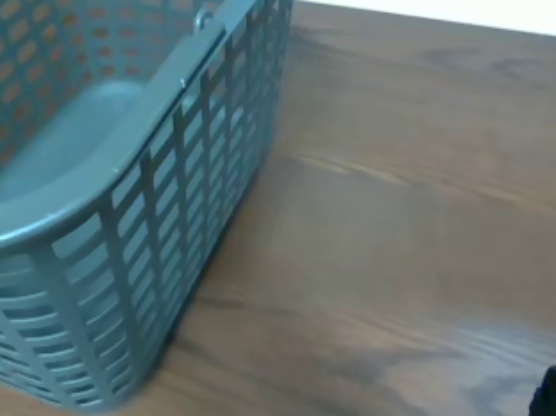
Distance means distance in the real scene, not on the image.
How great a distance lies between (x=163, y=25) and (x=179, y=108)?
36.8 centimetres

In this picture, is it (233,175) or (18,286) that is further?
(233,175)

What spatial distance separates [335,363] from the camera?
1.538 ft

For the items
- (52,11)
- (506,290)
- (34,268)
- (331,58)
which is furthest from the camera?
(331,58)

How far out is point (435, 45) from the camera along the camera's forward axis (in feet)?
2.573

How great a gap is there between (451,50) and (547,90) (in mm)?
131

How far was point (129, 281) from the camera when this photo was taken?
32.5 centimetres

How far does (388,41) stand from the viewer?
2.596 ft

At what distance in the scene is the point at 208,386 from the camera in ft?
1.487

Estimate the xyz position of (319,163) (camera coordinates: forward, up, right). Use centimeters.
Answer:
(62.6, 4.8, 4.3)

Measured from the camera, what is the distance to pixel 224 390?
17.77 inches

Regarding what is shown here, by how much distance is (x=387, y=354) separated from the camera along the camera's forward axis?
475 mm

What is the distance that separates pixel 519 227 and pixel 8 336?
464 mm

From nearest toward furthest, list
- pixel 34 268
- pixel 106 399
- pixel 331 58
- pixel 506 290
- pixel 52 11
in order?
1. pixel 34 268
2. pixel 106 399
3. pixel 506 290
4. pixel 52 11
5. pixel 331 58

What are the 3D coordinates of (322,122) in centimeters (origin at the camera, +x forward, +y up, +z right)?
(67.4, 9.9, 5.0)

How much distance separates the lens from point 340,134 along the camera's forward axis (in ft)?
2.162

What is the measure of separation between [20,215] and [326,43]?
0.646m

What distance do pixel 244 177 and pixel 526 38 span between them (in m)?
0.502

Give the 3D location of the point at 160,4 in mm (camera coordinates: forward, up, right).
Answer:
(598, 214, -124)

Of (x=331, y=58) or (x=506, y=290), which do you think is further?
(x=331, y=58)

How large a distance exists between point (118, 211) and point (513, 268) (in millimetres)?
400

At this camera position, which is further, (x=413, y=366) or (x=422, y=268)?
(x=422, y=268)

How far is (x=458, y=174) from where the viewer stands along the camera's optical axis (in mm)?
618
